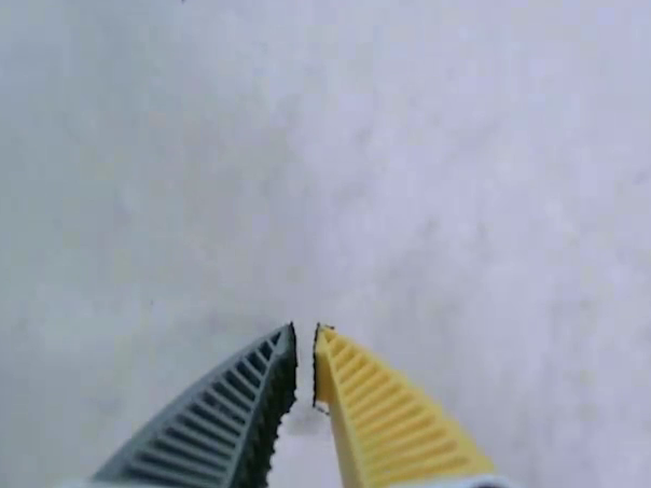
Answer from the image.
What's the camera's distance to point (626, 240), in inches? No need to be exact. Approx. 6 in
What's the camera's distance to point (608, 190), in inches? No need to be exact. Approx. 6 in
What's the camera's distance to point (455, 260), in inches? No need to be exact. Approx. 6 in
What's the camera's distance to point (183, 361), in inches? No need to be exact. Approx. 6 in
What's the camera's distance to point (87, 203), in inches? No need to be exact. Approx. 6 in
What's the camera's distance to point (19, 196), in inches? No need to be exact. Approx. 5 in
